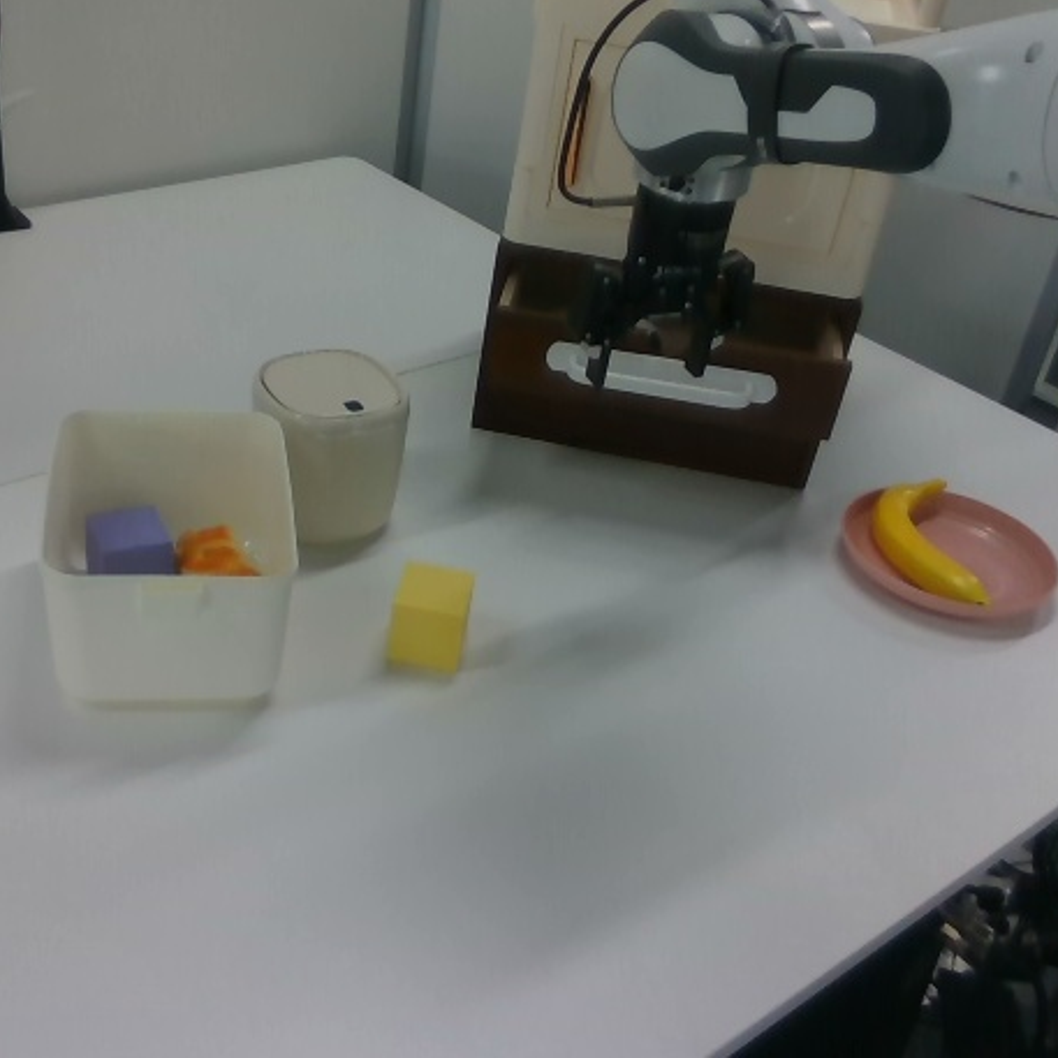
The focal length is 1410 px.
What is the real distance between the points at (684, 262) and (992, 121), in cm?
35.2
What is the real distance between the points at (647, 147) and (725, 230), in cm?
18.4
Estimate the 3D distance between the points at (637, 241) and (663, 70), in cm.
21.8
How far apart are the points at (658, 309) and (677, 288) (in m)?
0.02
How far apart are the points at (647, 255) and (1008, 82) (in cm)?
37.8
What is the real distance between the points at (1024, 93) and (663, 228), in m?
0.36
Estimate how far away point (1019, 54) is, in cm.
70.9
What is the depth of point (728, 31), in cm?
87.0
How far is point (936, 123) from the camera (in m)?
0.73
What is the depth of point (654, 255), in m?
1.07
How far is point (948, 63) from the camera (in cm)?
72.8
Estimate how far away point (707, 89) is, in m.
0.84
